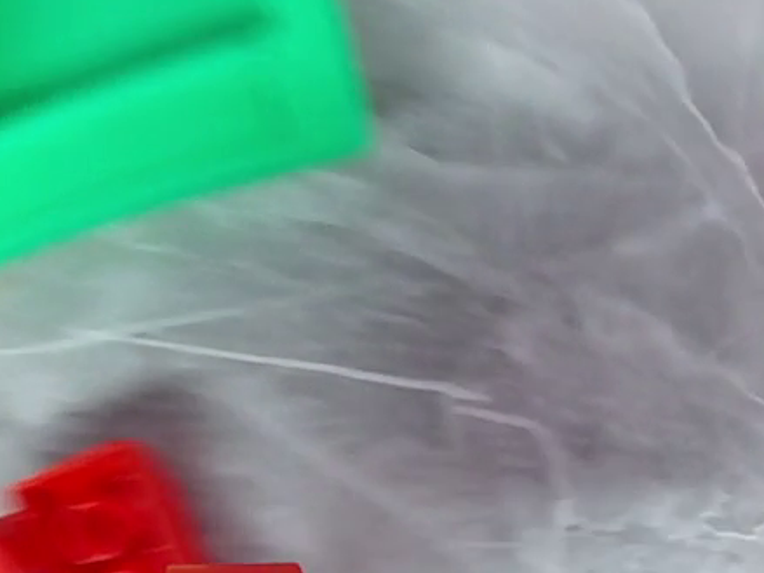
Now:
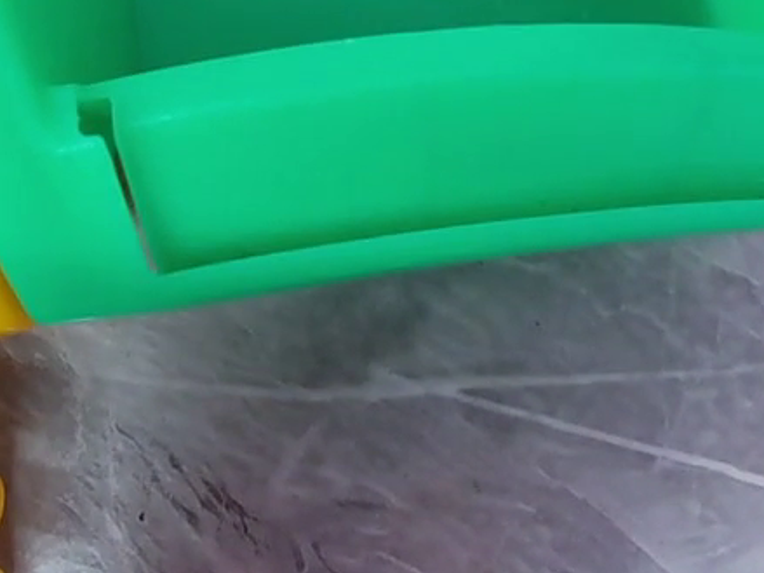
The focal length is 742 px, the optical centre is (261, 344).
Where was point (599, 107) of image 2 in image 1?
[53, 150]
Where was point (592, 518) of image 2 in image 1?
[227, 413]
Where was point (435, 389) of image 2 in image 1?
[108, 336]
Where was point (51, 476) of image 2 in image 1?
out of view
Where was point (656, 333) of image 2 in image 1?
[253, 277]
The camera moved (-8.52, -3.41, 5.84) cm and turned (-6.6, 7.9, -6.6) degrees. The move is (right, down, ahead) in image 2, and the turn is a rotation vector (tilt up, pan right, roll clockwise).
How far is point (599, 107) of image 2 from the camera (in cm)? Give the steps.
Match in image 1: (53, 150)
Lens distortion: too large to triangulate
Depth ≈ 6.4 cm
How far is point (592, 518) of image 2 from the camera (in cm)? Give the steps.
Match in image 1: (227, 413)
Lens distortion: too large to triangulate
Depth ≈ 10.8 cm
